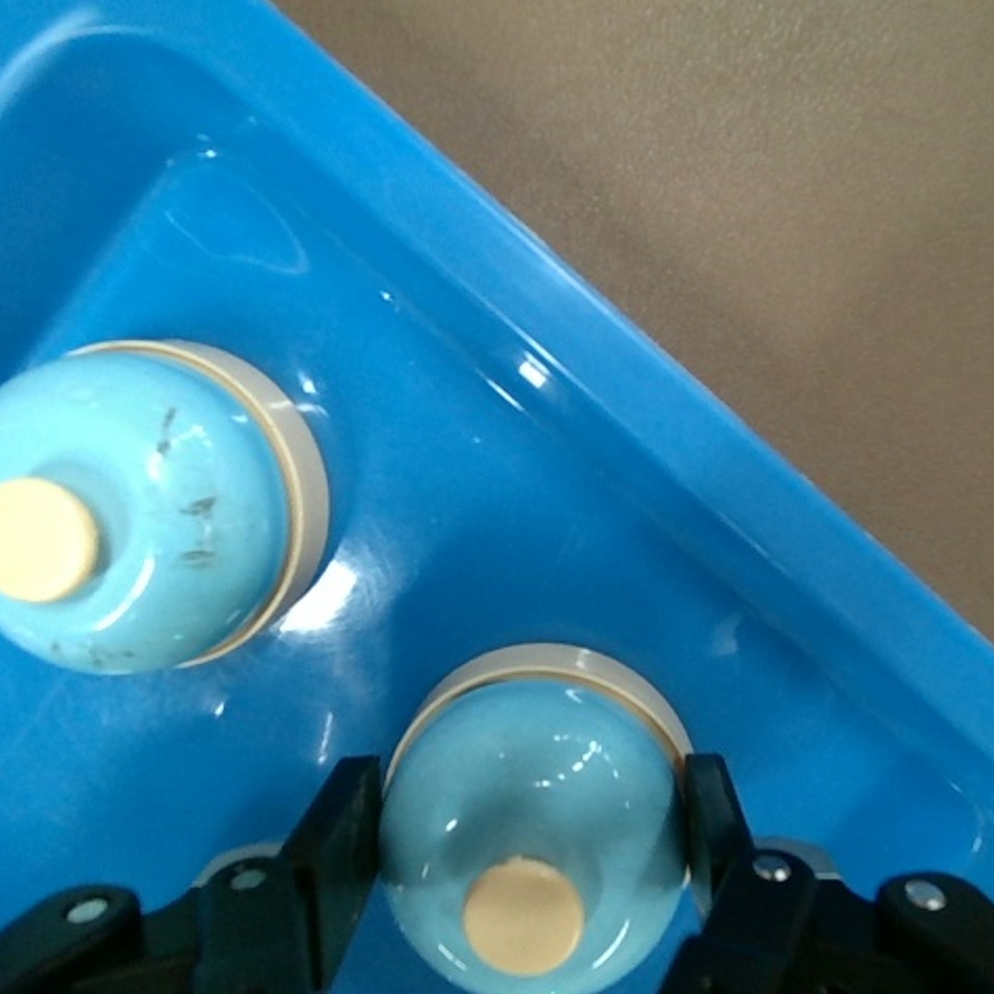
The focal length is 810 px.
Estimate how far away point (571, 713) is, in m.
0.144
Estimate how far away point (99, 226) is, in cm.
15.4
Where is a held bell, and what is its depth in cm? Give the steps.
Pixel: (537, 830)
Endpoints: (383, 818), (681, 818)
Span in the image = 681 - 383 = 298 px
Real span: about 5.4 cm
Distance = focal length * real span / span in the image = 810 * 5.4 / 298 = 14.7 cm
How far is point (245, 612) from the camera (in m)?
0.145
